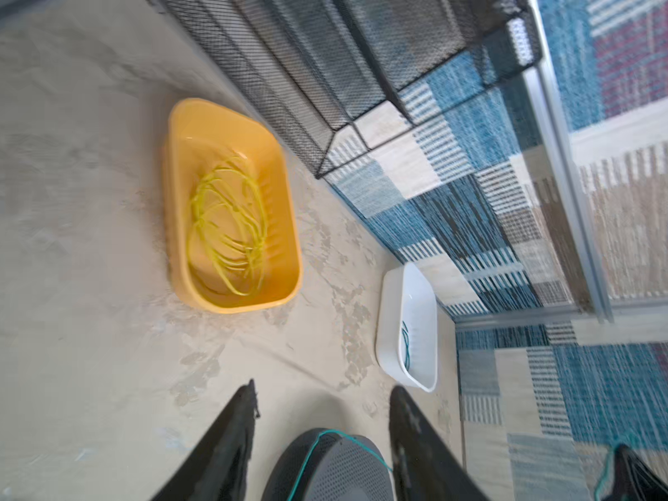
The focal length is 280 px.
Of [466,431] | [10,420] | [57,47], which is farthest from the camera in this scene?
[466,431]

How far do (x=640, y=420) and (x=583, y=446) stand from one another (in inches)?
4.99

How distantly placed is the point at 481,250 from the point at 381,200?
0.299m

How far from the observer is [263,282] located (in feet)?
1.336

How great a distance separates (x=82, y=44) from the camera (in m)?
0.304

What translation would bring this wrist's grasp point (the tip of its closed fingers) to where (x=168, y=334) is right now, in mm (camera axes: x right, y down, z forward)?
(-179, 39, 211)

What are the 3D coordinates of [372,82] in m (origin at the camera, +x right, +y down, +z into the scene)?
(0.059, -0.246, 0.435)

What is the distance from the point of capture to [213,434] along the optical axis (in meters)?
0.072

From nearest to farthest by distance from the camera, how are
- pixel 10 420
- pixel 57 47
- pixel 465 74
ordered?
pixel 10 420
pixel 57 47
pixel 465 74

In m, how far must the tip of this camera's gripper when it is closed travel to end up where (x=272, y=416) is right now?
0.335

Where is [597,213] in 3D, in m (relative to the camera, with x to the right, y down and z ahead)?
(0.523, -0.070, 0.578)

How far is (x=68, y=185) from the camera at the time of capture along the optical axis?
0.878 feet

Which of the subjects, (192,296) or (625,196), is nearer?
(192,296)

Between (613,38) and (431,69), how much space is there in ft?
0.711

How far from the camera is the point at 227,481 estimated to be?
0.241 feet

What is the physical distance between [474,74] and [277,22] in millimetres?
308

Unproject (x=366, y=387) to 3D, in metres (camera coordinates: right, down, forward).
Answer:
(0.060, 0.243, 0.544)

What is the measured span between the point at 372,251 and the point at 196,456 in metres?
0.627

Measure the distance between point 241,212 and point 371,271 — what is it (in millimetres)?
345

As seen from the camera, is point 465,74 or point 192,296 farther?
point 465,74

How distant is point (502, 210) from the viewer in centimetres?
62.3

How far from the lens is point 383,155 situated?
57.0cm

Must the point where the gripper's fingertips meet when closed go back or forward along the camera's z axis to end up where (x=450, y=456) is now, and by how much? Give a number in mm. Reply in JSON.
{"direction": "back", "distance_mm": 29}

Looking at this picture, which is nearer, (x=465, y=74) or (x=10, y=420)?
(x=10, y=420)

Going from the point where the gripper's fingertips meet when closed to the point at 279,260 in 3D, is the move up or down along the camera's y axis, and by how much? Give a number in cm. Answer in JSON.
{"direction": "up", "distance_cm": 3.5}

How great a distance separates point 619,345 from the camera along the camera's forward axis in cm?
74.5

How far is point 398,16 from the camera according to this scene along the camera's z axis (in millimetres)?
390
